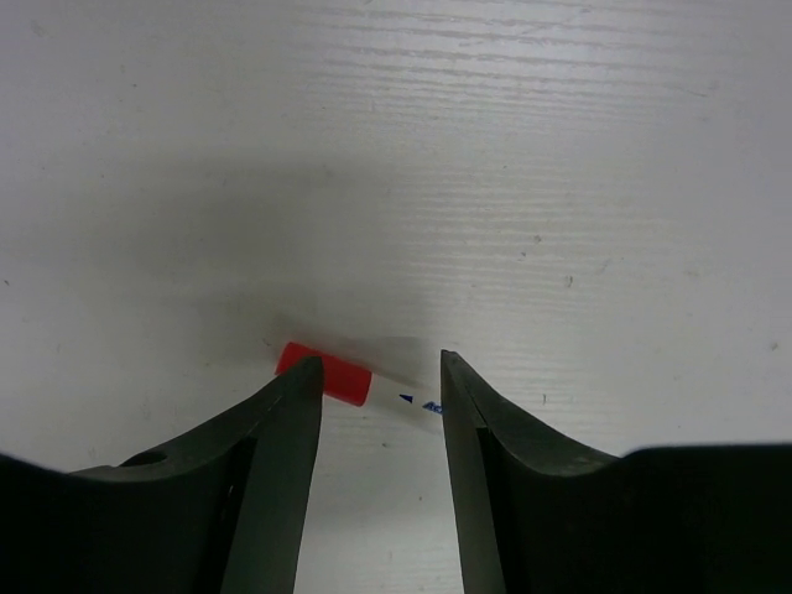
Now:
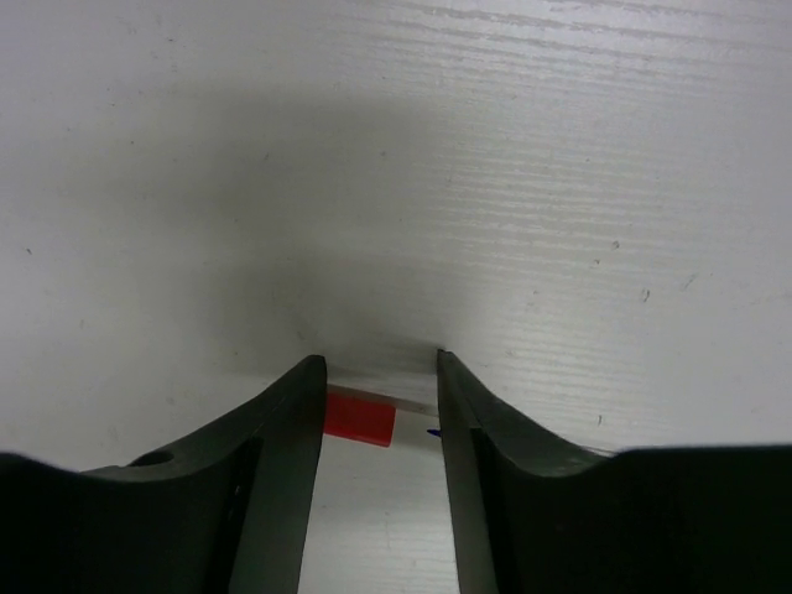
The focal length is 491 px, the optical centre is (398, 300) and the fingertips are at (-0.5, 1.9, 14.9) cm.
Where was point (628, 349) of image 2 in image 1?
[560, 331]
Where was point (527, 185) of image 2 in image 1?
[456, 192]
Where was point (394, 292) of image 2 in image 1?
[349, 295]
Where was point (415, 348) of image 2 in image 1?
[372, 344]
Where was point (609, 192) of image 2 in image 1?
[526, 193]
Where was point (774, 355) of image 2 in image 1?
[685, 326]
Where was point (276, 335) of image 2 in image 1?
[244, 344]
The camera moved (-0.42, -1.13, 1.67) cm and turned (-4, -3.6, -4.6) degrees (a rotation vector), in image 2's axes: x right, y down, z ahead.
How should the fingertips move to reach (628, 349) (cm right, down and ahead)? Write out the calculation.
In image 1: (560, 331)
Lens distortion: small
With the camera's turn undone = (560, 331) rotated by (4, 3.6, 4.6) degrees = (593, 311)
Shift in y = 311 − 349 = -38 px
Pixels from centre = 311 − 300 = 11 px
Depth = (focal length × move down − pixels from centre × move ahead) / shift = (491 × (-1.13) − 11 × 1.67) / (-38) = (-554.83 − 18.37) / (-38) = -573.2 / (-38) = 15.1 cm
Right of the camera = (x − centre x) × depth / focal length = (628 − 398) × 15.1 / 491 = 7.1 cm
Down from the camera = (y − centre y) × depth / focal length = (349 − 300) × 15.1 / 491 = 1.5 cm
Offset = (right, down, depth) − fingertips = (7.1, 1.5, 15.1) − (-0.5, 1.9, 14.9) = (7.6, -0.4, 0.2) cm
Is that point where the fingertips would close? no
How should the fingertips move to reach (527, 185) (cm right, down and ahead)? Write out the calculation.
In image 1: (456, 192)
Lens distortion: small
With the camera's turn undone = (456, 192) rotated by (4, 3.6, 4.6) degrees = (499, 161)
Shift in x = 499 − 527 = -28 px
Pixels from centre = 499 − 398 = 101 px
Depth = (focal length × move right − pixels from centre × move ahead) / shift = (491 × (-0.42) − 101 × 1.67) / (-28) = (-206.22 − 168.67) / (-28) = -374.89 / (-28) = 13.4 cm
Right of the camera = (x − centre x) × depth / focal length = (527 − 398) × 13.4 / 491 = 3.5 cm
Down from the camera = (y − centre y) × depth / focal length = (185 − 300) × 13.4 / 491 = -3.1 cm
Offset = (right, down, depth) − fingertips = (3.5, -3.1, 13.4) − (-0.5, 1.9, 14.9) = (4.0, -5.0, -1.5) cm
Is that point where the fingertips would close? no
